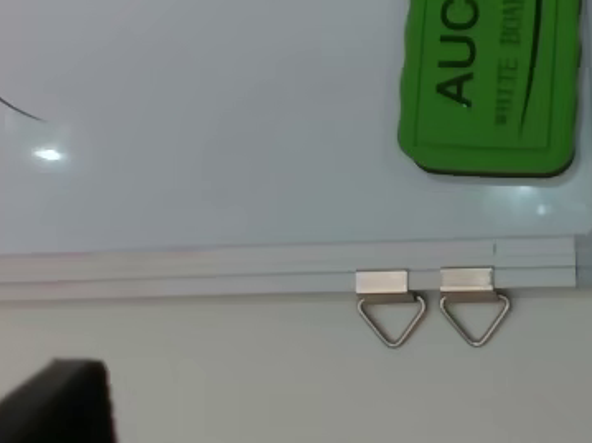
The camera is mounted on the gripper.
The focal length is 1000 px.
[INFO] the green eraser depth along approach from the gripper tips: 222 millimetres
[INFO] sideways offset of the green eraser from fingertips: right 25 millimetres
